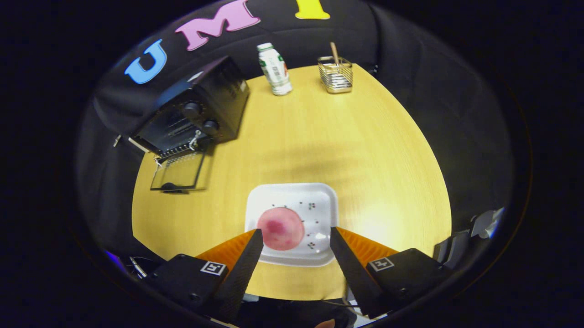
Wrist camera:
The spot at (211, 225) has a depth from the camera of 262 millimetres.
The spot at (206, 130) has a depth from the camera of 271 millimetres.
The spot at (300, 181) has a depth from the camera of 259 millimetres.
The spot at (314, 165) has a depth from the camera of 265 millimetres.
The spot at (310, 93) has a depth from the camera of 364 millimetres.
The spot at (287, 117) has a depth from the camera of 337 millimetres.
